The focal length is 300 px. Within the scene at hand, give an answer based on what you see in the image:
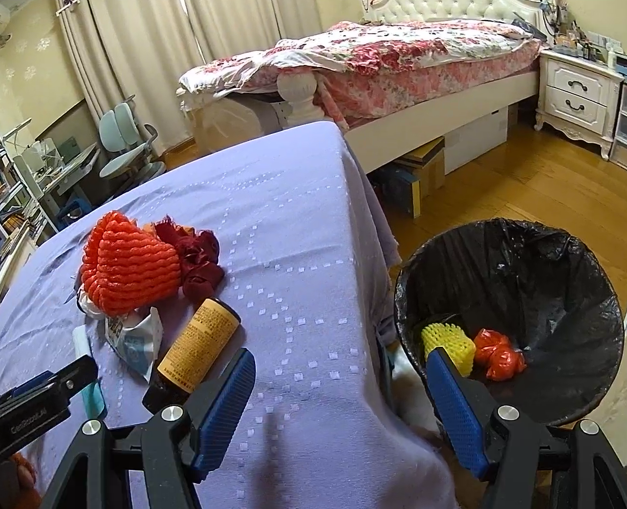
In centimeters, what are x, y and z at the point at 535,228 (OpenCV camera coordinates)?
(26.9, -3.7, 29.6)

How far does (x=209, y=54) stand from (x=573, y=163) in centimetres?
299.9

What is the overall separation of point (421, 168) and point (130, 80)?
102.94 inches

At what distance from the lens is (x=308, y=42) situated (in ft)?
3.085

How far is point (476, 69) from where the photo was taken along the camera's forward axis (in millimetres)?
911

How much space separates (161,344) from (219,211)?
0.442 ft

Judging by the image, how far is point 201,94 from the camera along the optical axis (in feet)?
4.220

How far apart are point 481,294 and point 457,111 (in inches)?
37.90

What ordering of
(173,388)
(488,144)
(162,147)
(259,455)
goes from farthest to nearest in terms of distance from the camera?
1. (162,147)
2. (488,144)
3. (173,388)
4. (259,455)

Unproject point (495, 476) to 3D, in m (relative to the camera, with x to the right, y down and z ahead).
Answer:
(0.044, 0.054, 0.048)

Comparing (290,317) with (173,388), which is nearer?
(173,388)

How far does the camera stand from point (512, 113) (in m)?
1.335

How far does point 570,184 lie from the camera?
994 mm

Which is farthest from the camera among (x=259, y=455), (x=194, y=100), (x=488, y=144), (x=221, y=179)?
(x=194, y=100)

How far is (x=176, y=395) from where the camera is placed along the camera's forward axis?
0.127m

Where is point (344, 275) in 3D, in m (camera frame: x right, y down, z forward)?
(0.017, 0.012, 0.166)

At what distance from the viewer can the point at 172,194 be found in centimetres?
34.1

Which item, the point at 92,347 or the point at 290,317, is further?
the point at 92,347

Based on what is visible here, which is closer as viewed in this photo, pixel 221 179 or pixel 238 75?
pixel 221 179

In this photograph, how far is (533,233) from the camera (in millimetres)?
297

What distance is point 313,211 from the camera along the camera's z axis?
8.55 inches

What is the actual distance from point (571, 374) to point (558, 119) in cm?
182.0

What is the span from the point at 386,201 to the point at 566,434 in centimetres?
115.2
